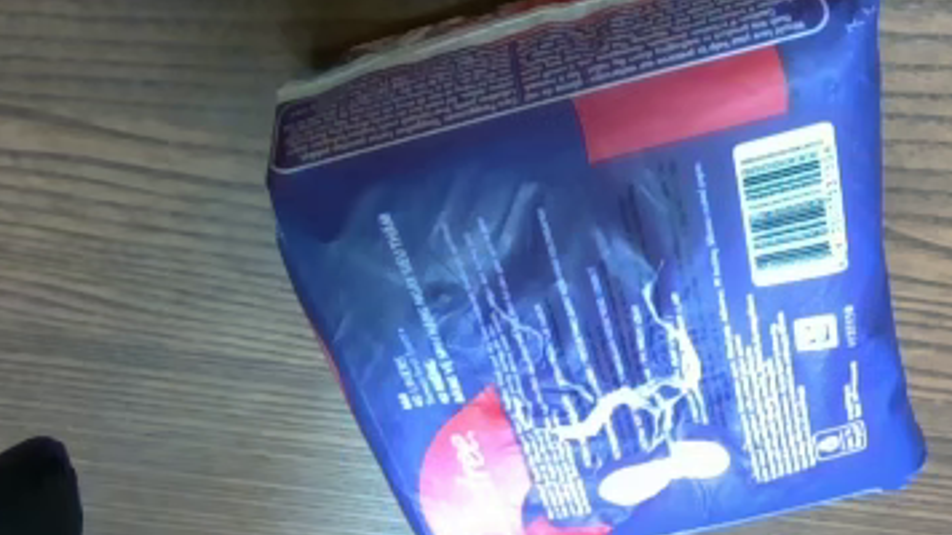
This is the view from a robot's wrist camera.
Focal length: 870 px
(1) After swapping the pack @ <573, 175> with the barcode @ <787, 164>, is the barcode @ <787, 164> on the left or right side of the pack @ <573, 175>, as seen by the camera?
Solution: left
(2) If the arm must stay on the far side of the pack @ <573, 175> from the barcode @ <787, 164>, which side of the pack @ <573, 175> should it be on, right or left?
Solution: left
